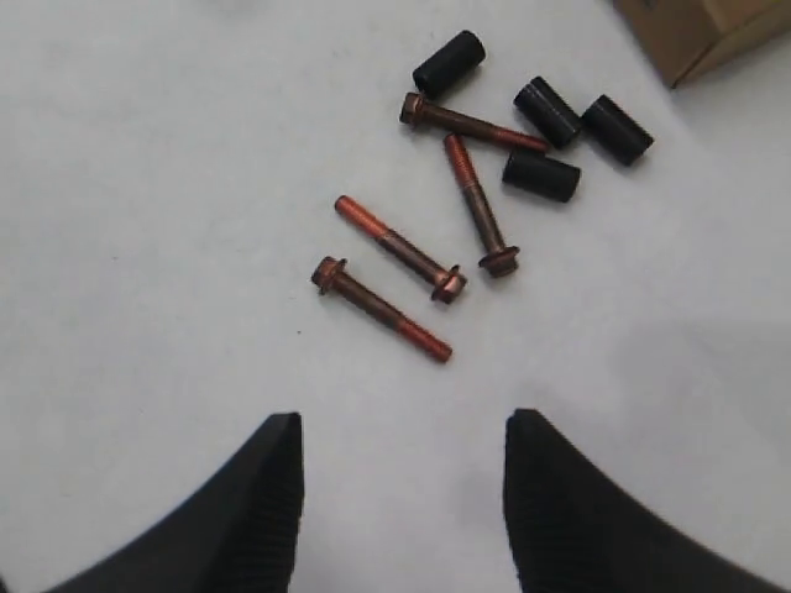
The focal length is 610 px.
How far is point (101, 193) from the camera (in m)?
0.301
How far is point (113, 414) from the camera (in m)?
0.281
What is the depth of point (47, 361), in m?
0.285
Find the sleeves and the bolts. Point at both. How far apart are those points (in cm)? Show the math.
Sleeves: pixel (543, 174), depth ≈ 29.1 cm
Bolts: pixel (384, 313), depth ≈ 28.3 cm
Difference in the image plane ≈ 9.9 cm
Depth difference = 29.1 - 28.3 = 0.8 cm
Straight-line distance = √(difference in the image plane² + depth difference²) = √(9.9² + 0.8²) = 9.9 cm
